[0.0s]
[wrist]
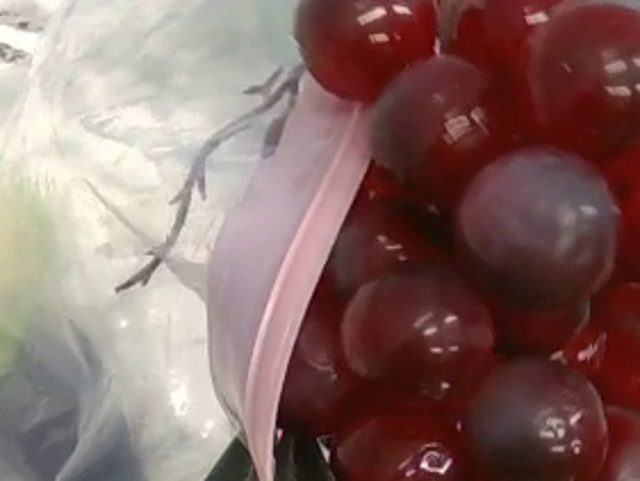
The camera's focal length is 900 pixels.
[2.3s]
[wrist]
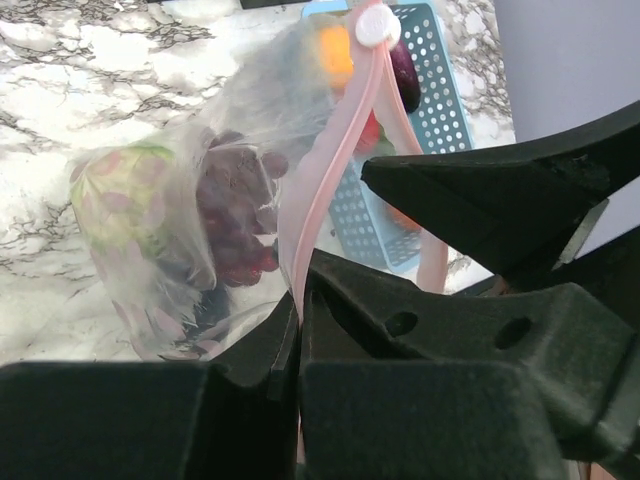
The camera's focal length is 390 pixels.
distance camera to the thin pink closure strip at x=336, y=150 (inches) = 4.9
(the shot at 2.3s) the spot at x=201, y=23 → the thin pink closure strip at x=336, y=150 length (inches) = 14.8
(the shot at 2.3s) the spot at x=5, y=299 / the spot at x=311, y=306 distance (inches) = 12.7
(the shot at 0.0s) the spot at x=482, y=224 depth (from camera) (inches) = 4.5
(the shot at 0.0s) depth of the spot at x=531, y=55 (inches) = 4.8
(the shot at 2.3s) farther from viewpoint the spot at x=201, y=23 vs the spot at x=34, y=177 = spot at x=201, y=23
